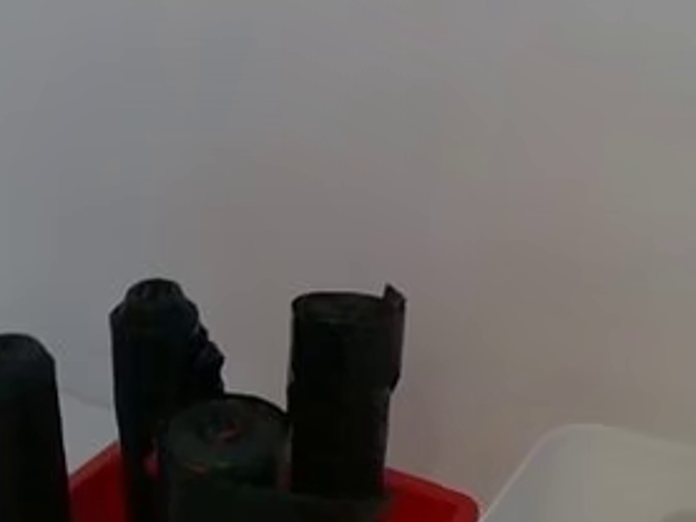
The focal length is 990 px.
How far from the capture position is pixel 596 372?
1.661ft

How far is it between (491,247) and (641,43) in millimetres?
128

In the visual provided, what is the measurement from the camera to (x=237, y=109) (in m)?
0.551

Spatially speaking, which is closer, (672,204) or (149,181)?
(672,204)

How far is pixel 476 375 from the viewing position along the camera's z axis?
538 millimetres

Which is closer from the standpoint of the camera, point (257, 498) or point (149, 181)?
point (257, 498)

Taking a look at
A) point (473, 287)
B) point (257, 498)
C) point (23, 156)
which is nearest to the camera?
point (257, 498)

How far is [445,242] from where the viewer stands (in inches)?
20.50

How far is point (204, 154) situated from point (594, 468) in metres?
0.279

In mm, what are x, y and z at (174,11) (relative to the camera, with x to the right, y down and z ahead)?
(-92, -134, 549)

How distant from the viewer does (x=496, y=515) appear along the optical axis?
0.377 meters

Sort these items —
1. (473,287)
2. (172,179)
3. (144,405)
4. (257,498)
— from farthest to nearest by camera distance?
1. (172,179)
2. (473,287)
3. (144,405)
4. (257,498)

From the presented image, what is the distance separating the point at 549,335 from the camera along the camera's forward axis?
0.511m

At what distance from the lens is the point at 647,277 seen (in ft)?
1.570

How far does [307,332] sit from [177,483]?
11.2cm

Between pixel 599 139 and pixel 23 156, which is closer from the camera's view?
pixel 599 139

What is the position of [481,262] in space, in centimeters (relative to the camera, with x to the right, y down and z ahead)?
(7.0, 0.1, 51.5)

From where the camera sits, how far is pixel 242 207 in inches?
22.42

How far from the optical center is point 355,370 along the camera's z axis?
41.5 centimetres

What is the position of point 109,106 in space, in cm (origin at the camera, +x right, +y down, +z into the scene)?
(-13.6, -8.8, 58.8)

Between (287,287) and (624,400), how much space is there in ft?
0.655

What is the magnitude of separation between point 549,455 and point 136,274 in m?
0.299

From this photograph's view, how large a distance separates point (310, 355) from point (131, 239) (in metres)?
0.231
